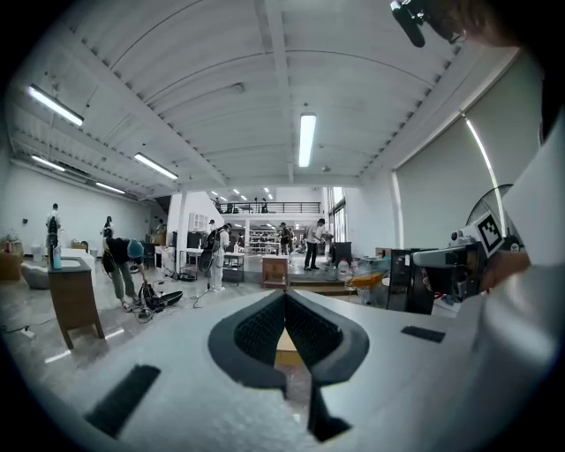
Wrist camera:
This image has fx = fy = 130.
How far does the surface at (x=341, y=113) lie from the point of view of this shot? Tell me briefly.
1.50 metres from the camera.

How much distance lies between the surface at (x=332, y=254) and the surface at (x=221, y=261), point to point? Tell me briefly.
Approximately 3.06 metres.

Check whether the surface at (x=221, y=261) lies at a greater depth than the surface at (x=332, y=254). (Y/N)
N.

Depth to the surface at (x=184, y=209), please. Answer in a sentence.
It's about 3.78 metres away.

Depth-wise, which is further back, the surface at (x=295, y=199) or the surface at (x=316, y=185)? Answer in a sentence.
The surface at (x=295, y=199) is more distant.

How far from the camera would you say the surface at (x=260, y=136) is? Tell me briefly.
2.07 metres.

